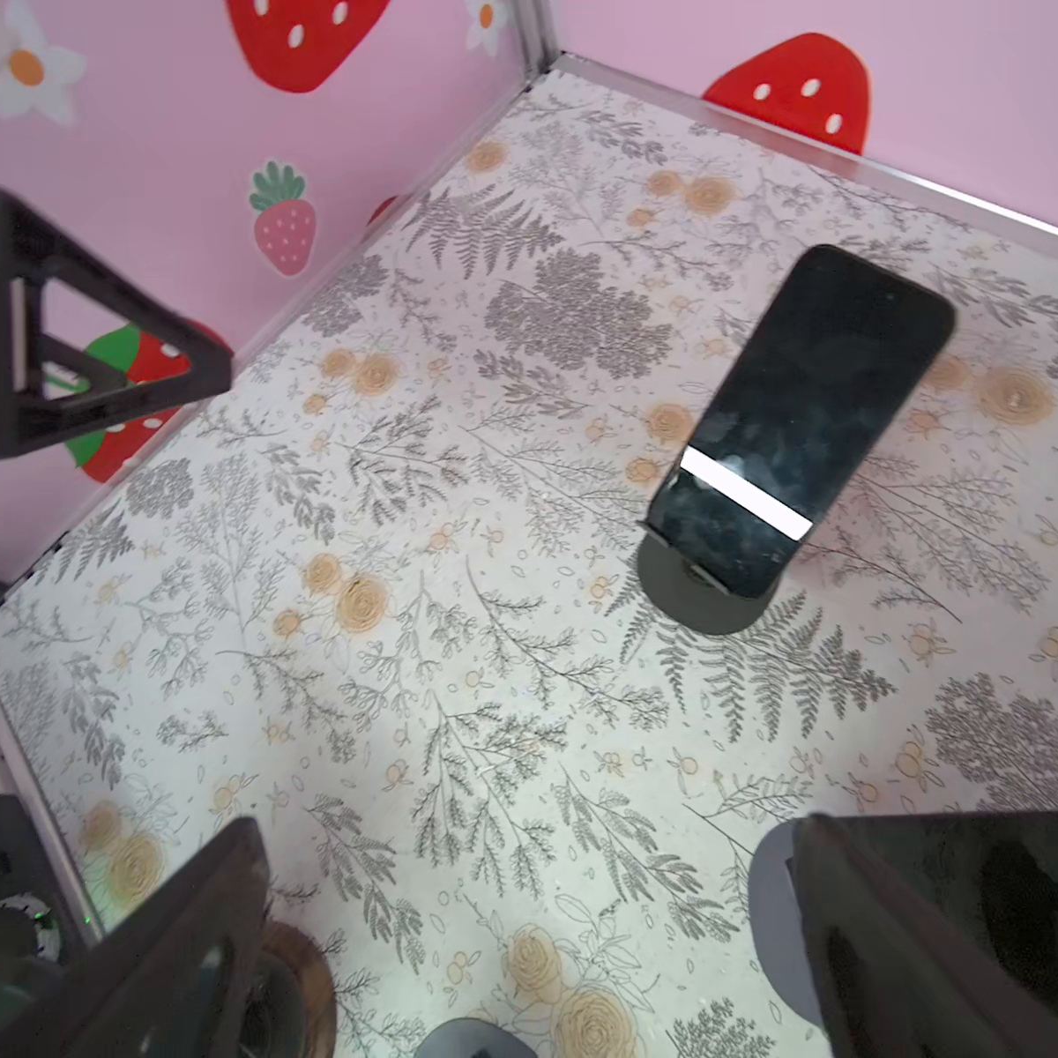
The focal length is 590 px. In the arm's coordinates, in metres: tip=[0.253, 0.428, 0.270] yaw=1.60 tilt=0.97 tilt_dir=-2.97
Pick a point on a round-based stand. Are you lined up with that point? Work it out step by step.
Round-based stand: pixel (683, 604)
Going straight down, the gripper lands at: (630, 861)
Gap right in the image ≈ 0.041 m
Gap up in the image ≈ 0.129 m
Image right, in the arm's axes = (cos(yaw), sin(yaw)) = (cos(1.60), sin(1.60)) = (-0.029, 1.000)
Image up, in the arm's axes = (-sin(yaw), cos(yaw)) = (-1.000, -0.029)
Move = gap right · image right + gap up · image up = 0.041 · (-0.029, 1.000) + 0.129 · (-1.000, -0.029) = (-0.130, 0.037) m
New position = tip + move = (0.253, 0.428) + (-0.130, 0.037) = (0.123, 0.465) m
Length of the move = √((-0.130)² + 0.037²) = 0.135 m
Lined up (within 0.02 m)? 0.135 ≥ 0.02, so no
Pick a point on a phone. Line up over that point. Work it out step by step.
Phone: pixel (848, 339)
Going straight down, the gripper lands at: (630, 861)
Gap right in the image ≈ 0.117 m
Gap up in the image ≈ 0.190 m
Image right, in the arm's axes = (cos(yaw), sin(yaw)) = (cos(1.60), sin(1.60)) = (-0.029, 1.000)
Image up, in the arm's axes = (-sin(yaw), cos(yaw)) = (-1.000, -0.029)
Move = gap right · image right + gap up · image up = 0.117 · (-0.029, 1.000) + 0.190 · (-1.000, -0.029) = (-0.193, 0.111) m
New position = tip + move = (0.253, 0.428) + (-0.193, 0.111) = (0.060, 0.539) m
Length of the move = √((-0.193)² + 0.111²) = 0.223 m
Lined up before the move (within 0.02 m)? 0.223 ≥ 0.02, so no
